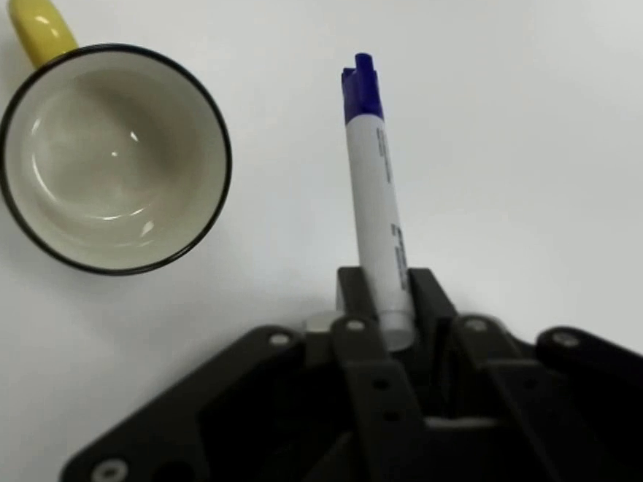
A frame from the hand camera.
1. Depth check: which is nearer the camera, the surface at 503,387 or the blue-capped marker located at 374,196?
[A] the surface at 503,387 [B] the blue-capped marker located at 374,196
A
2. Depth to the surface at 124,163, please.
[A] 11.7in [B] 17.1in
A
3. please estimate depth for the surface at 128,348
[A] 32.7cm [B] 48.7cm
A
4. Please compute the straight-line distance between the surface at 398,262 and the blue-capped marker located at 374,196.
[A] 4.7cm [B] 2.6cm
B
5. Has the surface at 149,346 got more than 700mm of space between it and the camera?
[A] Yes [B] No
B
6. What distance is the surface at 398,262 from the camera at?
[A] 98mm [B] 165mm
B
